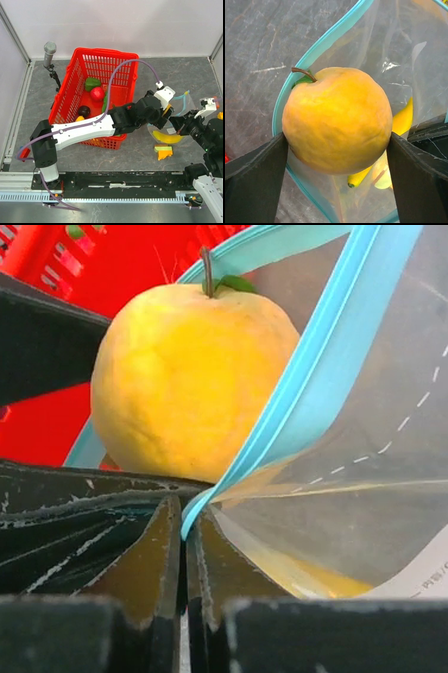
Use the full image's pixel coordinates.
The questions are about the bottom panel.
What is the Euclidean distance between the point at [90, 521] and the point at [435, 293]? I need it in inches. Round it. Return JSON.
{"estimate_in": 14}

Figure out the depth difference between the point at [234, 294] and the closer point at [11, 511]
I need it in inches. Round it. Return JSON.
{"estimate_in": 2}

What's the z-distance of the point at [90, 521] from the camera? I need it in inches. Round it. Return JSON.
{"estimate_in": 5}

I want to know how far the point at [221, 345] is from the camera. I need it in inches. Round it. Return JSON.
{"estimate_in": 6}

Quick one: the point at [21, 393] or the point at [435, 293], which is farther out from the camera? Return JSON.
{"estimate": "point at [435, 293]"}

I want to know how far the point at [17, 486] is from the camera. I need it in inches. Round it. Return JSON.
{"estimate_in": 5}

